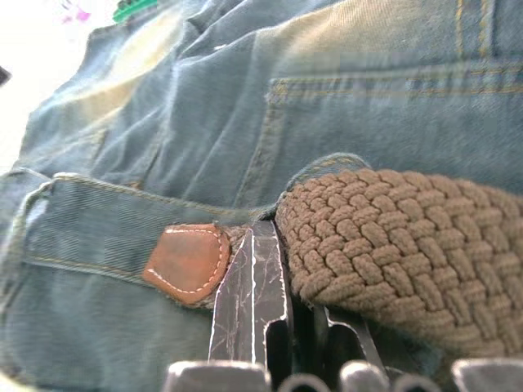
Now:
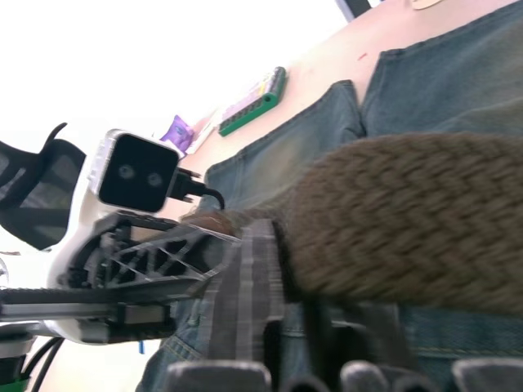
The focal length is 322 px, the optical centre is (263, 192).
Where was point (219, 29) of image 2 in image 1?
out of view
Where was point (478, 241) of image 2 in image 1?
on the gripper
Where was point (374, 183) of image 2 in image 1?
moved
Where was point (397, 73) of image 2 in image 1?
out of view
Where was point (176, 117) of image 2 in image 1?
out of view
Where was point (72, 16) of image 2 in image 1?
out of view
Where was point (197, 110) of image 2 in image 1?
out of view
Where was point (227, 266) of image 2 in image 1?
on the gripper
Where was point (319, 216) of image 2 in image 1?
moved
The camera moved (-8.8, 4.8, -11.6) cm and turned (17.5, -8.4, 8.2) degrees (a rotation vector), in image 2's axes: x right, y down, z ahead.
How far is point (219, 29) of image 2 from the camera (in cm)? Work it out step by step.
Match in image 1: out of view, so can't triangulate
Estimated depth ≈ 79.9 cm
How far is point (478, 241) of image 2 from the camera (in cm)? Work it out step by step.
Match in image 1: it moves with the camera, so can't triangulate
Estimated depth ≈ 6.2 cm
